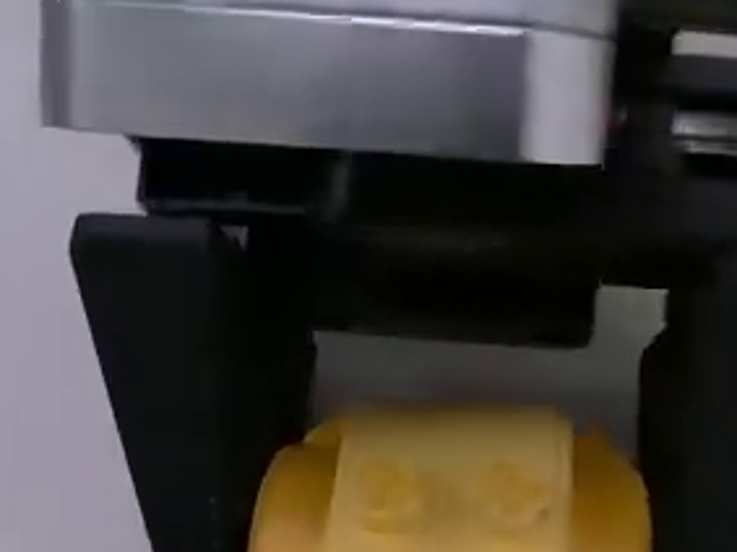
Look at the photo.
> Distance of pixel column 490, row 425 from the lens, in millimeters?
142 millimeters from the camera.
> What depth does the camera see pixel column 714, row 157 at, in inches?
It's roughly 5.3 inches from the lens.
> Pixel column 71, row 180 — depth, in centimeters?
It's 24.4 centimeters away.
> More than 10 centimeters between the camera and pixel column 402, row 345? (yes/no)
Yes.
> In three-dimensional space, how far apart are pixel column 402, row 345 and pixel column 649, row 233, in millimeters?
It's about 89 millimeters.
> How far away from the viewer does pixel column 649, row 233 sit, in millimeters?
Its depth is about 123 millimeters.
